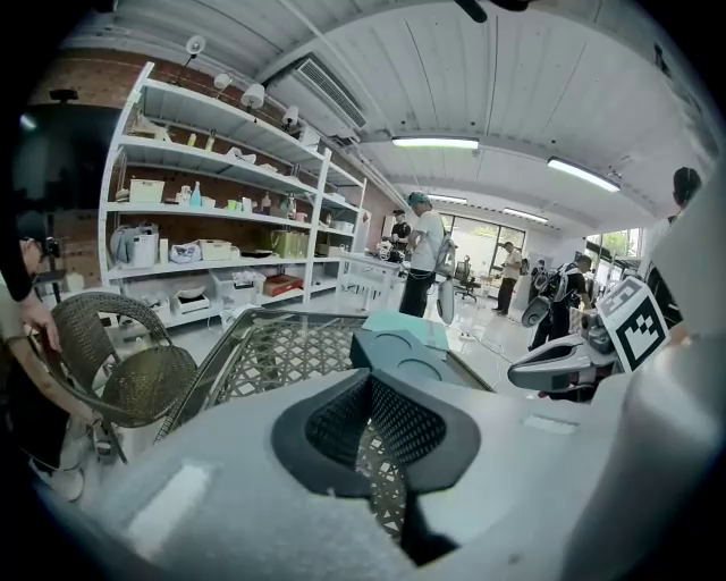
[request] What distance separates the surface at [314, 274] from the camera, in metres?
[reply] 2.848 metres.
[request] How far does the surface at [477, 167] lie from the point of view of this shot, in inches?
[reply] Maybe 101.1 inches.
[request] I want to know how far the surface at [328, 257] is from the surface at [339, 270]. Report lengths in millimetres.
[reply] Straight line: 857 millimetres.
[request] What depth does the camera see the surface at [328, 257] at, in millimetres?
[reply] 2411 millimetres from the camera.
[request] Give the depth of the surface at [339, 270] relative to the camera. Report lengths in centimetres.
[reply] Maybe 165.0 centimetres.
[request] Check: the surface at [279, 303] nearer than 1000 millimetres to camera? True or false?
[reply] false
